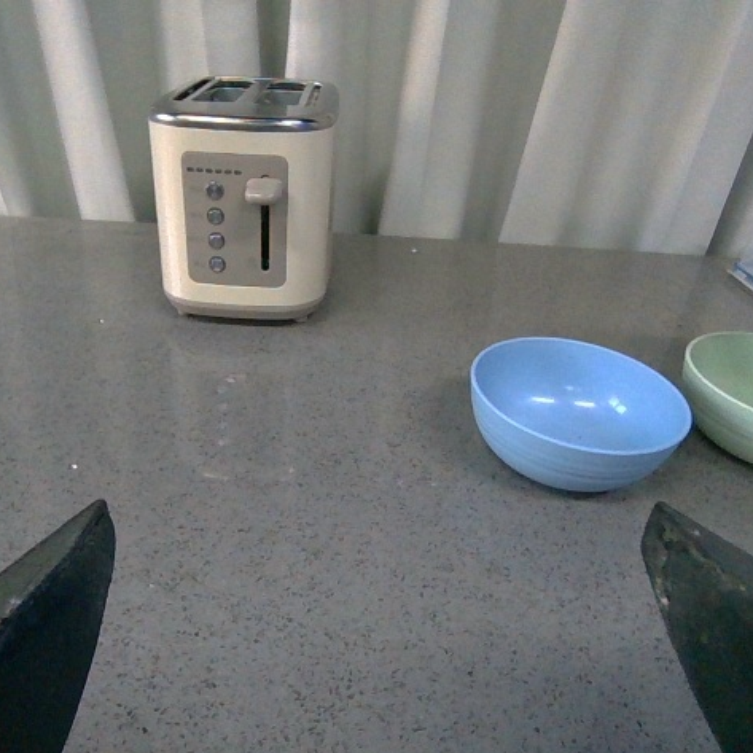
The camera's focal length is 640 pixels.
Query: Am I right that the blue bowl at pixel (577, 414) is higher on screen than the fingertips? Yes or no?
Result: Yes
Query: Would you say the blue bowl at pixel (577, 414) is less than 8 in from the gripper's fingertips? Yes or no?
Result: No
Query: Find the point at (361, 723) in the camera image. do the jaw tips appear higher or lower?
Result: Higher
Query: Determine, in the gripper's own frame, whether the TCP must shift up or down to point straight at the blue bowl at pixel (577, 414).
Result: Down
